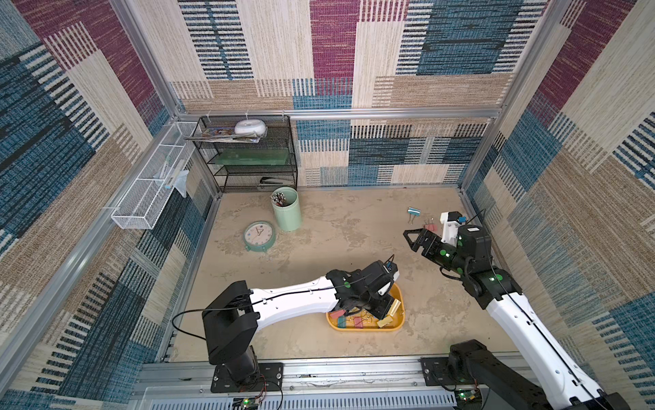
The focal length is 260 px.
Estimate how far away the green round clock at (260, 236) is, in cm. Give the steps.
Real size ≈ 13.0 cm
Endpoints: (260, 220), (260, 251)
Size in pixels = 251 - 220 = 31 px
Distance from the camera = focal length * real size / size in pixels = 260 * 13.0 / 31 = 109.0 cm
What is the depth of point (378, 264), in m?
0.605
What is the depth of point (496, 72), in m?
0.872
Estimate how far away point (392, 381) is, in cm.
74.2
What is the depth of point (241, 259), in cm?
102.1
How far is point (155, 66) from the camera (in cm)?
80.9
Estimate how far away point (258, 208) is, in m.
1.163
